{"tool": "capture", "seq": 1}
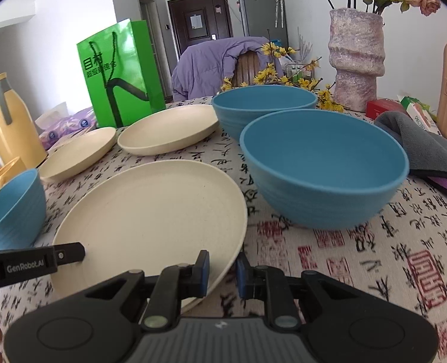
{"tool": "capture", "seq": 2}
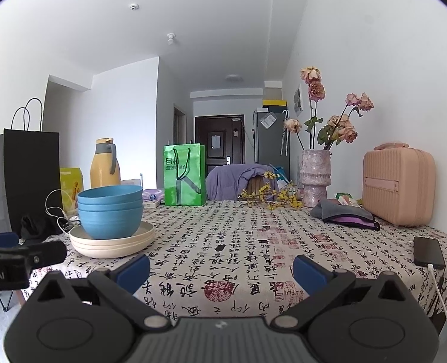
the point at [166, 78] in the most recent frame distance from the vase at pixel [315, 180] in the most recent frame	336.6 cm
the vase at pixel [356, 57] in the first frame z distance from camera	34.1 cm
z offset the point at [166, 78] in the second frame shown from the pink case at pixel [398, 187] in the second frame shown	290.5 cm
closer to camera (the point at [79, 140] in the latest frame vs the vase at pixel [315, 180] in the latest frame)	the vase at pixel [315, 180] in the latest frame
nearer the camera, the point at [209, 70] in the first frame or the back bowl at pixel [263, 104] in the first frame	the back bowl at pixel [263, 104] in the first frame
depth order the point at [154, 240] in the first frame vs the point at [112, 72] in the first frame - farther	the point at [112, 72] in the first frame
